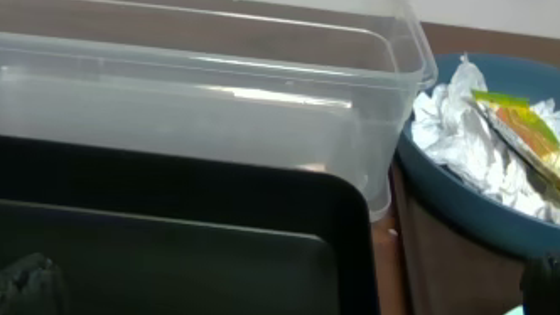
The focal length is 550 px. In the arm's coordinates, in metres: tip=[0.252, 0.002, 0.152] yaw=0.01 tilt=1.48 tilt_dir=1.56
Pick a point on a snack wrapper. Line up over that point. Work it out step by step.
Snack wrapper: pixel (513, 120)
Spot straight below the gripper: below the picture
Gap right in the picture ≈ 0.178 m
Gap up in the picture ≈ 0.256 m
Picture right, in the arm's axes = (cos(yaw), sin(yaw)) = (cos(0.01), sin(0.01)) = (1.000, 0.010)
Picture up, in the arm's axes = (-sin(yaw), cos(yaw)) = (-0.010, 1.000)
Move = gap right * picture right + gap up * picture up = 0.178 * (1.000, 0.010) + 0.256 * (-0.010, 1.000) = (0.175, 0.258) m
Target = tip + move = (0.252, 0.002) + (0.175, 0.258) = (0.427, 0.260) m
Length of the move = sqrt(0.175^2 + 0.258^2) = 0.312 m
Lined up already (within 0.02 m)? 0.312 >= 0.02, so no
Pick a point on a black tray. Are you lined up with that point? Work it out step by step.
Black tray: pixel (210, 253)
Spot straight below the gripper: below the picture
Gap right in the picture ≈ -0.021 m
Gap up in the picture ≈ 0.147 m
Picture right, in the arm's axes = (cos(yaw), sin(yaw)) = (cos(0.01), sin(0.01)) = (1.000, 0.010)
Picture up, in the arm's axes = (-sin(yaw), cos(yaw)) = (-0.010, 1.000)
Move = gap right * picture right + gap up * picture up = -0.021 * (1.000, 0.010) + 0.147 * (-0.010, 1.000) = (-0.022, 0.147) m
Target = tip + move = (0.252, 0.002) + (-0.022, 0.147) = (0.230, 0.149) m
Length of the move = sqrt((-0.022)^2 + 0.147^2) = 0.149 m
Lined up (within 0.02 m)? 0.149 >= 0.02, so no
